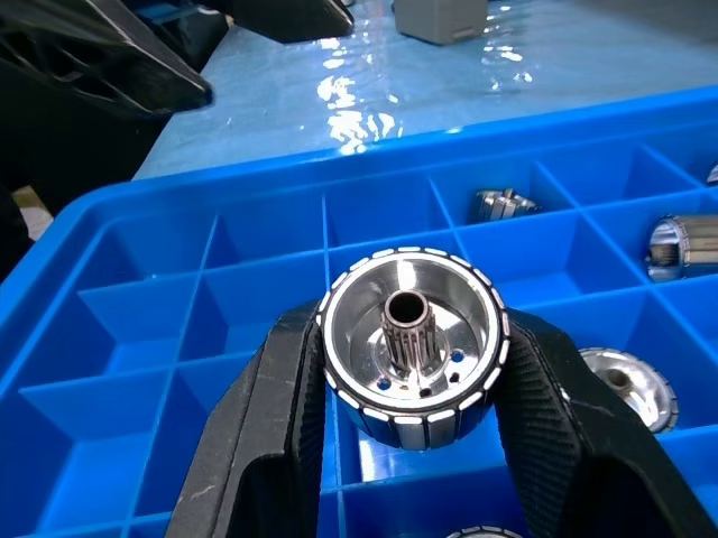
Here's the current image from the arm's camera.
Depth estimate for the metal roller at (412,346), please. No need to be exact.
81 mm

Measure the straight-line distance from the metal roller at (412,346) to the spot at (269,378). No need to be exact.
26 mm

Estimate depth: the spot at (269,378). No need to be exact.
71 mm

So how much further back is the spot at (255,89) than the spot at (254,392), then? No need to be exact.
449 mm

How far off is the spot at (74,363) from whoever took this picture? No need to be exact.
171 mm

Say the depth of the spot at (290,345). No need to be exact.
79 mm

